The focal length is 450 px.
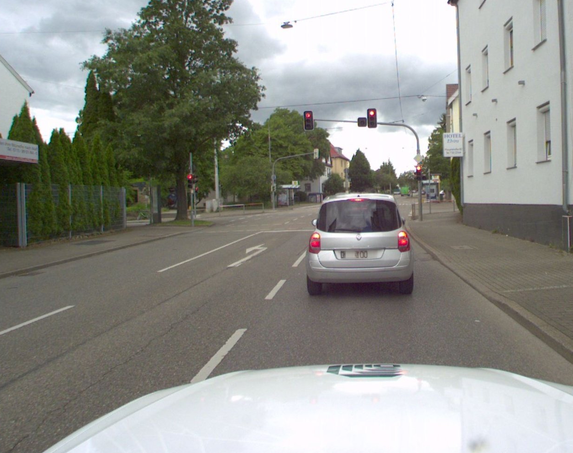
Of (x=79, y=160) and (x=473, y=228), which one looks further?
(x=79, y=160)

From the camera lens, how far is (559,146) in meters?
9.45

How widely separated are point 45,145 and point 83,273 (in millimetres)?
9472

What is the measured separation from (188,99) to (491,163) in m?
16.9

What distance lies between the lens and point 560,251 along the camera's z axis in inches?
364

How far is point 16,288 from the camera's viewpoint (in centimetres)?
967

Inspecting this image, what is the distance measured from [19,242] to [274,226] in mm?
11232

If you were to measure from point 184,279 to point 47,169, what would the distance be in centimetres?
1128

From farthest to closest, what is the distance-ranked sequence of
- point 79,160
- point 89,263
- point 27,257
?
point 79,160 → point 27,257 → point 89,263

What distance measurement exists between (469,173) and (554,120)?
7.94 metres

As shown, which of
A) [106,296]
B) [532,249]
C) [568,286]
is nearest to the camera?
[568,286]

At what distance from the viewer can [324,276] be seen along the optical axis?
21.8 feet

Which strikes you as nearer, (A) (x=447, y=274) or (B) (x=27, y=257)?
(A) (x=447, y=274)

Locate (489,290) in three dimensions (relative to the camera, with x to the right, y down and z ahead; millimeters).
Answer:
(3107, 957, 6483)

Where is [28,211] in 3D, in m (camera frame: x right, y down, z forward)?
(-8.52, -0.58, 16.90)

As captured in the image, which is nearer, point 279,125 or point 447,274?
point 447,274

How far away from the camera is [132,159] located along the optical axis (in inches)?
1020

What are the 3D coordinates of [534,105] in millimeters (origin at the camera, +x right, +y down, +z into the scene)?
(6502, -3110, 10655)

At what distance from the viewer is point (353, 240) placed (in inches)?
258

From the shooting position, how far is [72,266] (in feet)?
42.3

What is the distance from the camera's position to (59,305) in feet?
25.3

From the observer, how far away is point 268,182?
53027 millimetres

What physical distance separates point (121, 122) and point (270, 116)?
44.3m
